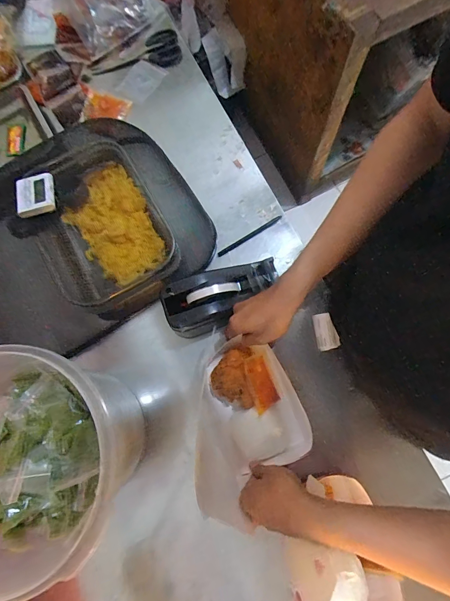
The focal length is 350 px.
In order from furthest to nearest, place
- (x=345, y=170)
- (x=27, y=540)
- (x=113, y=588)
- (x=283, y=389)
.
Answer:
1. (x=345, y=170)
2. (x=113, y=588)
3. (x=283, y=389)
4. (x=27, y=540)

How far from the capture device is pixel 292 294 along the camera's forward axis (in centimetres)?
46.3

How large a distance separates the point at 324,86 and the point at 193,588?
1371mm

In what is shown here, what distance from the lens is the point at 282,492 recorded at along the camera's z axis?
0.402 meters

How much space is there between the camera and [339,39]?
2.470ft

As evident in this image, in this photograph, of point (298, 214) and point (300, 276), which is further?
point (298, 214)

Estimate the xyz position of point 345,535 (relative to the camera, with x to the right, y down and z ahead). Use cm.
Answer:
(11.6, 22.6, 34.3)

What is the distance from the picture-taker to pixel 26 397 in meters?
0.471

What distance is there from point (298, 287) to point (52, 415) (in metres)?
0.382

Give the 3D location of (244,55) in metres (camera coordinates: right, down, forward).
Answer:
(0.072, -0.883, 1.240)

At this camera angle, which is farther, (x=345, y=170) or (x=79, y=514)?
(x=345, y=170)

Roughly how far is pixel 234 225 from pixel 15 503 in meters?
0.530

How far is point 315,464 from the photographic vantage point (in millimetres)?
584

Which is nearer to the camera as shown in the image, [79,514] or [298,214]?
[79,514]

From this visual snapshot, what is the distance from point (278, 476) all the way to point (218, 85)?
1.310 meters

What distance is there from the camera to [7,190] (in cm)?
62.9

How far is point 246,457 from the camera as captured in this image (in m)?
0.539

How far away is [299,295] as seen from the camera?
1.514 ft

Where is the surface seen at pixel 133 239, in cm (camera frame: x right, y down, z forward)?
(-16.4, -11.0, 61.9)

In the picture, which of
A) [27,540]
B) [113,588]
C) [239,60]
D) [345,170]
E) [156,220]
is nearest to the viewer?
[27,540]

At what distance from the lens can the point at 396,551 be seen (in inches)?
12.53

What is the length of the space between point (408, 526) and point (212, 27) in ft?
4.699

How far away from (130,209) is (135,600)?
855mm
